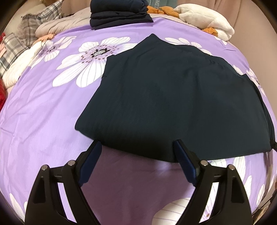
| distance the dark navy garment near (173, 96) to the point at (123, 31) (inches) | 15.2 |
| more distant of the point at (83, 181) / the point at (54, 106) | point at (54, 106) |
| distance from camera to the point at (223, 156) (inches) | 4.1 |
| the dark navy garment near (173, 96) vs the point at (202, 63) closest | dark navy garment near (173, 96) |
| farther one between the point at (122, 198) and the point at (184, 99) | point at (184, 99) |
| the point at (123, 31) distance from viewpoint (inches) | 13.3 |
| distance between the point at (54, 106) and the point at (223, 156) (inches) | 11.0 |
